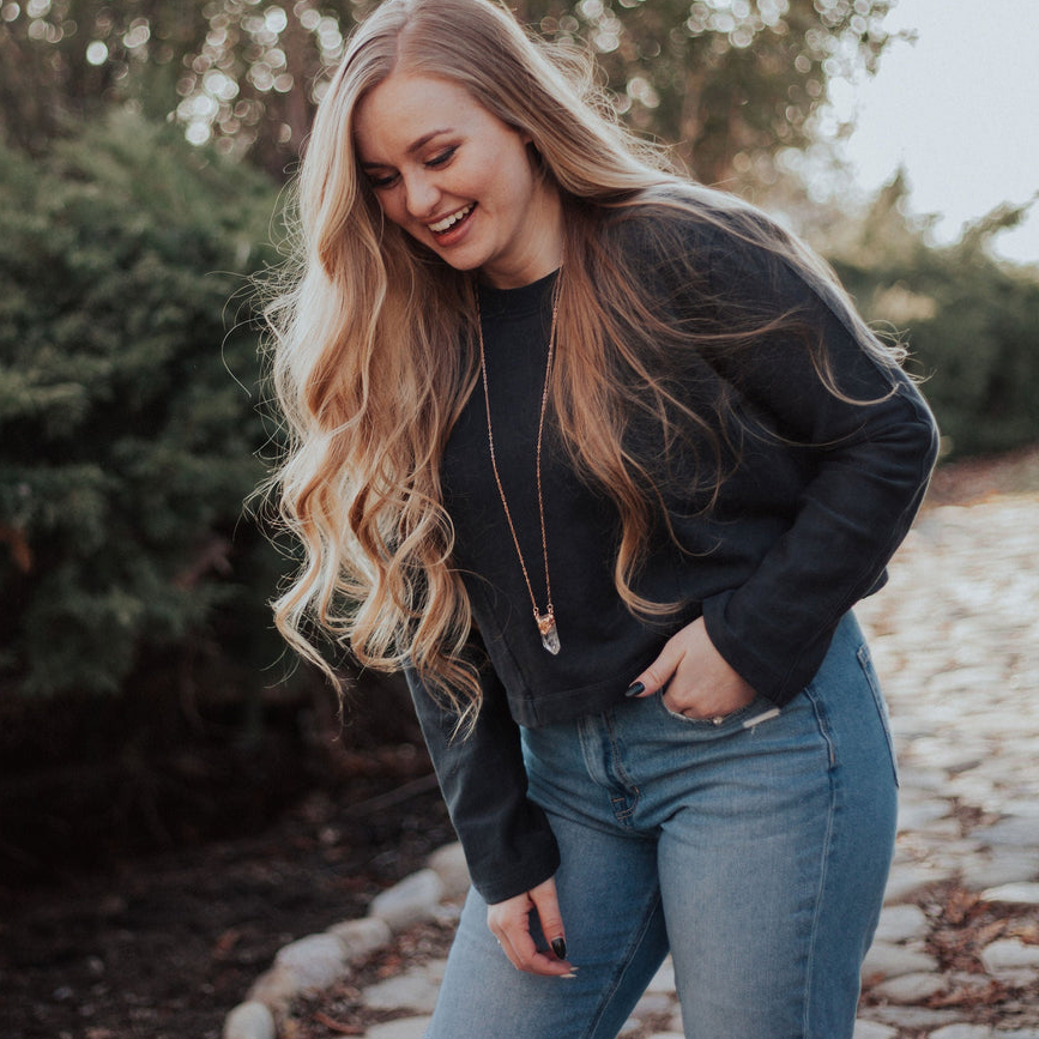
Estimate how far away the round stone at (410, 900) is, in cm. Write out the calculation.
Edges: (371, 917), (439, 877)
Real size ~ 25.3 cm
Apparent size = sqrt((439 - 371)**2 + (917 - 877)**2) = 79 px
Focal length ~ 1450 px
Depth = focal length * real size / apparent size = 1450 * 25.3 / 79 = 464.4 cm
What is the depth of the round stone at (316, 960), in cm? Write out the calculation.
Edges: (277, 969), (336, 939)
Real size ~ 19.1 cm
Apparent size = sqrt((336 - 277)**2 + (969 - 939)**2) = 66 px
Depth = focal length * real size / apparent size = 1450 * 19.1 / 66 = 419.6 cm
